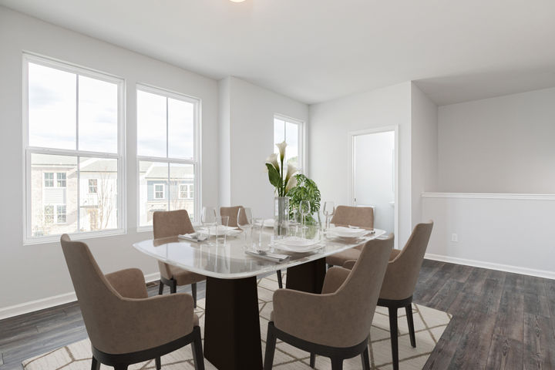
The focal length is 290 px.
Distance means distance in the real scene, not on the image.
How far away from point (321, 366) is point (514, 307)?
7.48ft

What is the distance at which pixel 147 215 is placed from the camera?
3674 mm

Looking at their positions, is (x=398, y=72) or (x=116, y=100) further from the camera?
(x=398, y=72)

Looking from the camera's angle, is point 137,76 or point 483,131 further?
point 483,131

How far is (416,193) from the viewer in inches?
185

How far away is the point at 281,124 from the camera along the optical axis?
5363 millimetres

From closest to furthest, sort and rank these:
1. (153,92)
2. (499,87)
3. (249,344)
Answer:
(249,344), (153,92), (499,87)

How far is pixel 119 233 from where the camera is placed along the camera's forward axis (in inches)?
134

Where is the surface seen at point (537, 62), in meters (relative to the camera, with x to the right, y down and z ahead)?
(3.39, -1.59, 3.80)

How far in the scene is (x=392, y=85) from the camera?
4.70 meters

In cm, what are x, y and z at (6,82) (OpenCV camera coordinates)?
(-244, -92, 263)

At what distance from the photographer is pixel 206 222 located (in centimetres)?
199

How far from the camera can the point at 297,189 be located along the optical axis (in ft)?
15.4

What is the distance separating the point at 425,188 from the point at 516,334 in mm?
3022

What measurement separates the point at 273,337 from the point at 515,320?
2457mm

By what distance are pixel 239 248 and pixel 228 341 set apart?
530mm

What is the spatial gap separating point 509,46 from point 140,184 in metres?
4.65

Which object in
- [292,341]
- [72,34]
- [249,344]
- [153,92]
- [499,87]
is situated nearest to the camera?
[292,341]

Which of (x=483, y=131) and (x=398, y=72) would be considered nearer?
(x=398, y=72)

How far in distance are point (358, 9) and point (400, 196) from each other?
2895mm

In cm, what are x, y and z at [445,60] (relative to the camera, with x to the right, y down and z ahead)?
(216, -159, 374)

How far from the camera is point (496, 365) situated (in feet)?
6.31

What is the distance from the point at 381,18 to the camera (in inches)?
110
